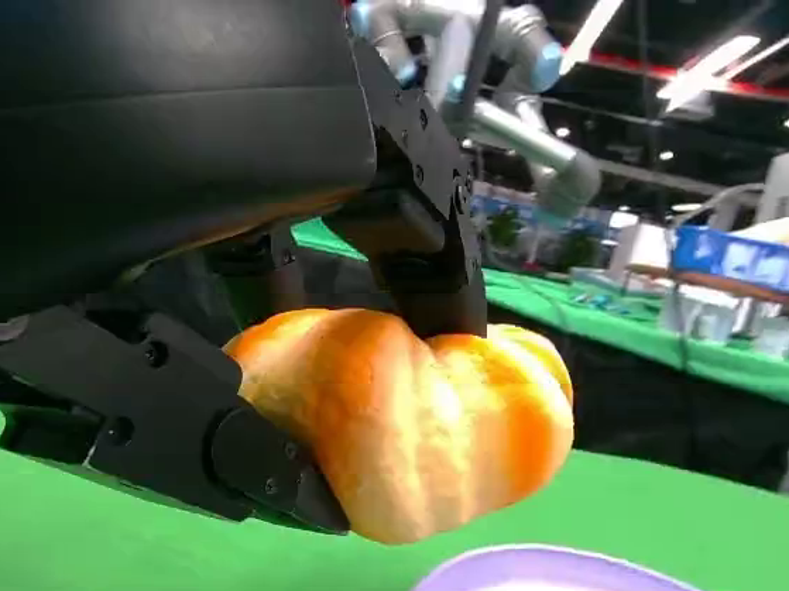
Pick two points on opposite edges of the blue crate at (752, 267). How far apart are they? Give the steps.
Physical size ≈ 6.3 cm
Edge pixels: (750, 282), (758, 242)
Size in pixels = sqrt((758 - 750)^2 + (282 - 242)^2) = 41 px
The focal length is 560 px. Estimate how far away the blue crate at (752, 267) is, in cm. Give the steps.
Distance from the camera = focal length * physical size / size in pixels = 560 * 6.3 / 41 = 86.0 cm
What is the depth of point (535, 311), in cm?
83.2
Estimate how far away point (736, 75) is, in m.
4.734
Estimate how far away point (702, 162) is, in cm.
537.0
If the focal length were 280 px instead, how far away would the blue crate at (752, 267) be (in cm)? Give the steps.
Distance from the camera = focal length * physical size / size in pixels = 280 * 6.3 / 41 = 43.0 cm
